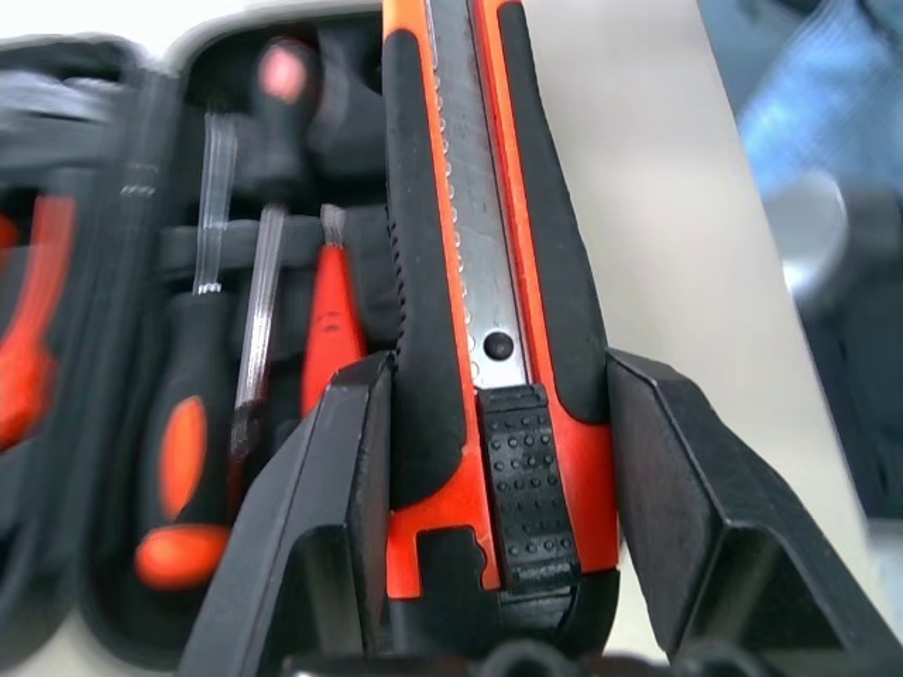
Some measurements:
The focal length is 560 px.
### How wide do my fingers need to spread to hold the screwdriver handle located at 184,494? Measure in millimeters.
22 millimeters.

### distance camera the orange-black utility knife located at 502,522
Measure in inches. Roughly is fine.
4 inches.

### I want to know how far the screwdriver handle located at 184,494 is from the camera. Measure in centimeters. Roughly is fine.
14 centimeters.

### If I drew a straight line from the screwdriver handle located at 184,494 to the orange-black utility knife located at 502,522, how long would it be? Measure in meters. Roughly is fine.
0.10 meters.

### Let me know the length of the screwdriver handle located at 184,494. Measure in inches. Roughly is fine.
3 inches.

